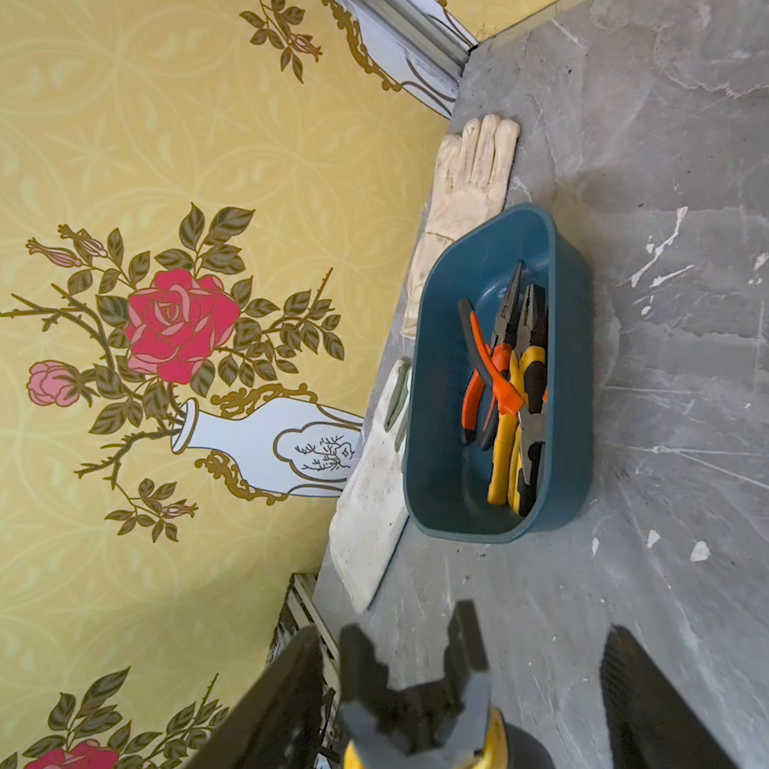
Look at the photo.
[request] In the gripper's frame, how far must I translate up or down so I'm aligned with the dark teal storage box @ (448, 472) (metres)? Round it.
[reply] Go 0.17 m down.
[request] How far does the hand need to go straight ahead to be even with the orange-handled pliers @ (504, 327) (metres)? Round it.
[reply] 0.33 m.
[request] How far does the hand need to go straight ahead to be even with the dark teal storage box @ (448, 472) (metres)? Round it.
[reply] 0.29 m.
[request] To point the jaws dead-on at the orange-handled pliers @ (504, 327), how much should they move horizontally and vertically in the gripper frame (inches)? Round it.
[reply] Shift 2 in right and 2 in down.
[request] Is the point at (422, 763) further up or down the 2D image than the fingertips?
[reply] In the 2D image, the point at (422, 763) appears further down.
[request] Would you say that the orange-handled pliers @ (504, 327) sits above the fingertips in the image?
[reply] Yes.
